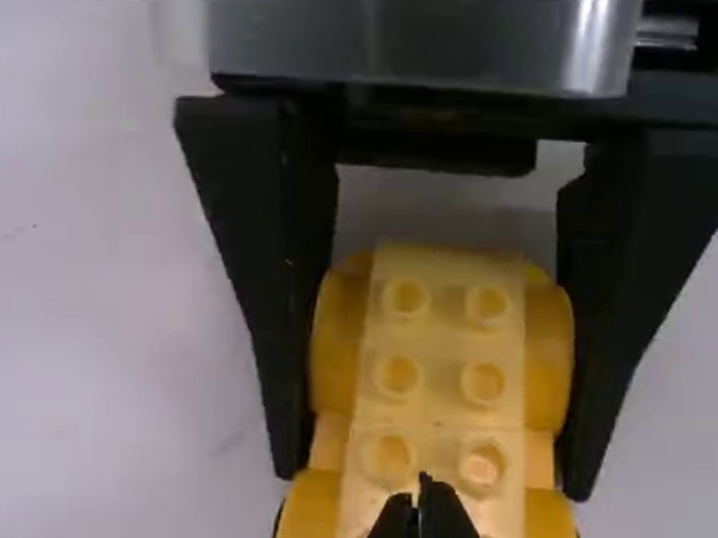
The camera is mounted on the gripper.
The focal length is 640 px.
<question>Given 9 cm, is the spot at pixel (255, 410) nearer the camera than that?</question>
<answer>no</answer>
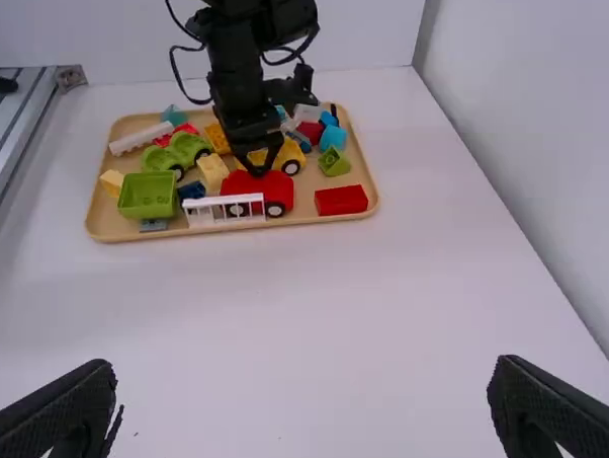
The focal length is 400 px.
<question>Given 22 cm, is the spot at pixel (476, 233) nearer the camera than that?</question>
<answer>no</answer>
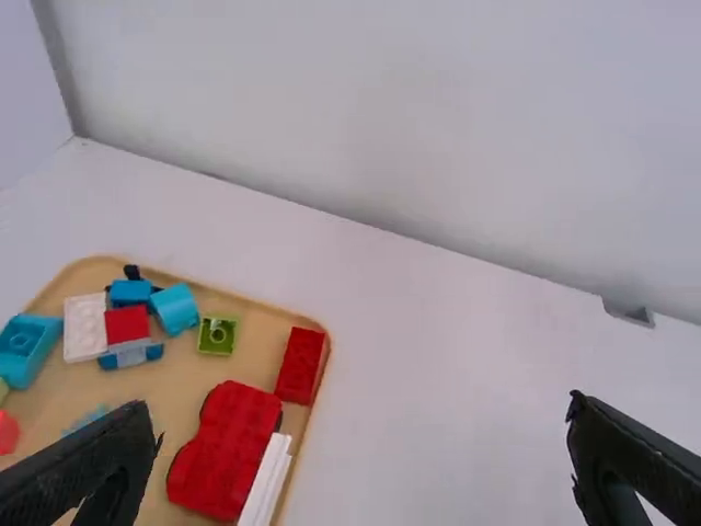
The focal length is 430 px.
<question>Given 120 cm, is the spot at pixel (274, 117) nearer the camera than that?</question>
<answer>yes</answer>
